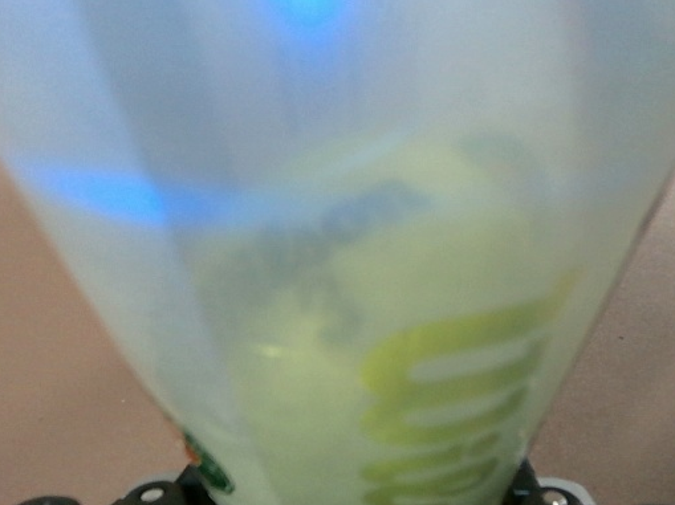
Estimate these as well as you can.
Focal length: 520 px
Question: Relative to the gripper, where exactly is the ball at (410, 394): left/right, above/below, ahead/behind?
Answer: Go 1.3 centimetres right, 3.7 centimetres up and 4.2 centimetres back.

